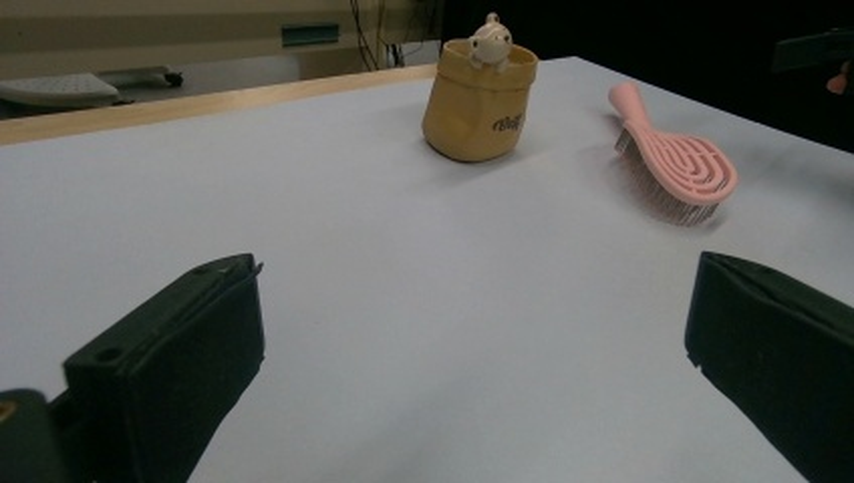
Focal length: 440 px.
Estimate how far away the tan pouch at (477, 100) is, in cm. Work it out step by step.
Physical span ≈ 7.5 cm
Edge pixels: (433, 88), (525, 113)
Apparent span = √((525 - 433)² + (113 - 88)²) = 95 px
Distance = focal length · physical span / apparent span = 440 · 7.5 / 95 = 34.7 cm
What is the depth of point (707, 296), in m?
0.081
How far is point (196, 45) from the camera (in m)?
1.267
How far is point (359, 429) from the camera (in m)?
0.165
